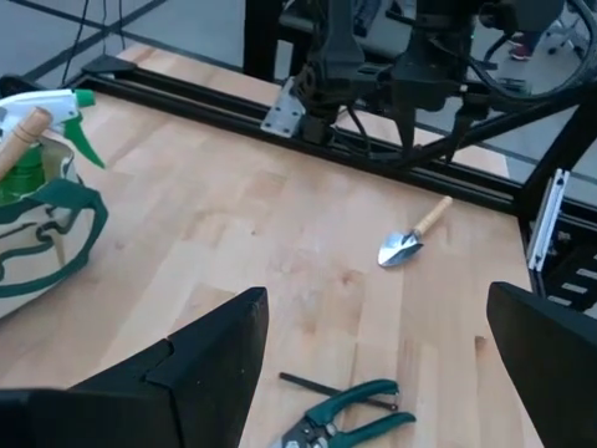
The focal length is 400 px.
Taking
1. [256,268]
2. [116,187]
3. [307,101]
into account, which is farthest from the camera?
[307,101]

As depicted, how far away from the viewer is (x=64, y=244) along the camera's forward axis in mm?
372

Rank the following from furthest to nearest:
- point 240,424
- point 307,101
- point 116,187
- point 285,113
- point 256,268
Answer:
point 285,113 → point 307,101 → point 116,187 → point 256,268 → point 240,424

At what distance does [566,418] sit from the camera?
71mm

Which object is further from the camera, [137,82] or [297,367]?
[137,82]

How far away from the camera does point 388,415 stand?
0.387 metres

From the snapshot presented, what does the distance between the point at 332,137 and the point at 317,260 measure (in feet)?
0.800

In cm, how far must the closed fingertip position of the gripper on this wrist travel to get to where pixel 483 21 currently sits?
32.4

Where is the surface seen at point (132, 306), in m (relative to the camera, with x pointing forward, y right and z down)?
(0.430, -0.169, 0.085)

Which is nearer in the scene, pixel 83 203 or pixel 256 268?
pixel 83 203

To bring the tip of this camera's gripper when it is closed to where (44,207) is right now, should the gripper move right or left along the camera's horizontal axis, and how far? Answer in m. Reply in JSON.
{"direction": "left", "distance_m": 0.222}

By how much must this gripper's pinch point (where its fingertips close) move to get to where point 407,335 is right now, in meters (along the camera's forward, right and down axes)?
(0.344, 0.105, 0.108)

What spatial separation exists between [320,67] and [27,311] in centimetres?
44.3

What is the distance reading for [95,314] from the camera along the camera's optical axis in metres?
0.419

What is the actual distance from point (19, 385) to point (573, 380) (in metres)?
0.428

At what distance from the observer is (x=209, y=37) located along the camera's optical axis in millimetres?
2693

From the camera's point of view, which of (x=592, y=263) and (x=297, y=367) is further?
(x=592, y=263)

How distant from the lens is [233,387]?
8.3 centimetres

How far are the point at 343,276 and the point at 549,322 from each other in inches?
16.70

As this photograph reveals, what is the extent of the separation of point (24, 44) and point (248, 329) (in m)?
2.761

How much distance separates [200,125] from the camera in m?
0.661

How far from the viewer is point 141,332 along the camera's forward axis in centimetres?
41.2

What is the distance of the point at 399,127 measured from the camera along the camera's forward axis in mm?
446

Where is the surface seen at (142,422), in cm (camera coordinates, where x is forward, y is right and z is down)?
(5.4, -2.0, 2.6)

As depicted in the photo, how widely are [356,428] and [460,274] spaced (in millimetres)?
262

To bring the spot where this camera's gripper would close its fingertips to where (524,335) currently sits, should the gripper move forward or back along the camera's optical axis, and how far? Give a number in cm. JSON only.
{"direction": "back", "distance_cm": 2.4}

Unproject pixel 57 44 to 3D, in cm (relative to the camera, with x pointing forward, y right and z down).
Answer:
(230.8, -129.4, -97.3)
